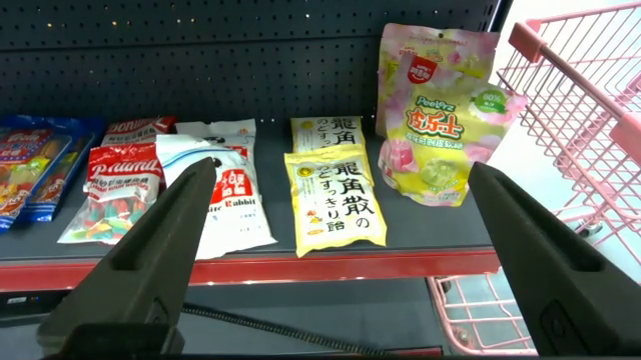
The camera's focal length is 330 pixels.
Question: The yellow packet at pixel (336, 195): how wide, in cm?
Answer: 11.4 cm

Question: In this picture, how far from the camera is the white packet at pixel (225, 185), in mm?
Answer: 439 mm

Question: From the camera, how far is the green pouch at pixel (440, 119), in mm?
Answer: 413 mm

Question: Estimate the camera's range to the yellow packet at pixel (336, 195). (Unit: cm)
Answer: 46.7 cm

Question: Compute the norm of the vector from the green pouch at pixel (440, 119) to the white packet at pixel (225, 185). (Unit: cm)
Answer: 28.9 cm

